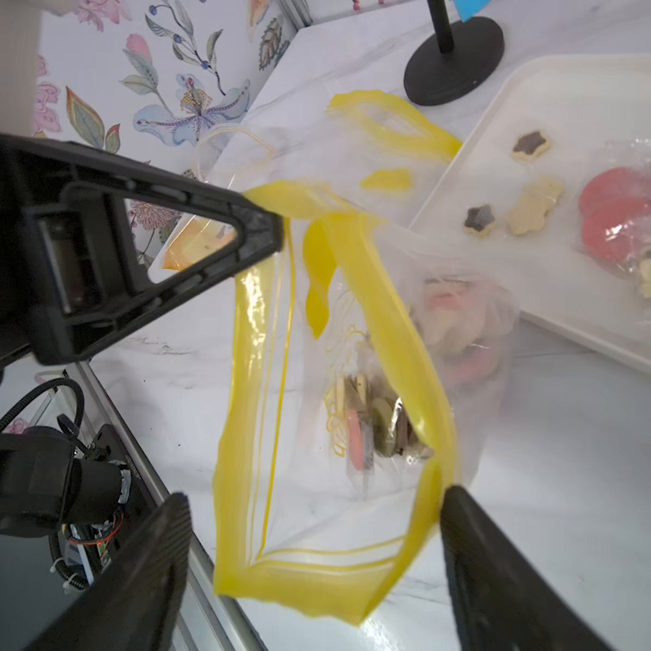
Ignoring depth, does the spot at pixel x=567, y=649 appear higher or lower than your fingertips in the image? lower
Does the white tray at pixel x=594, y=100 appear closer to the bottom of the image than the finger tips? no
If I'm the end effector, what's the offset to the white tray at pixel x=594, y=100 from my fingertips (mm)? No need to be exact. 244 mm right, then 100 mm up, then 297 mm forward
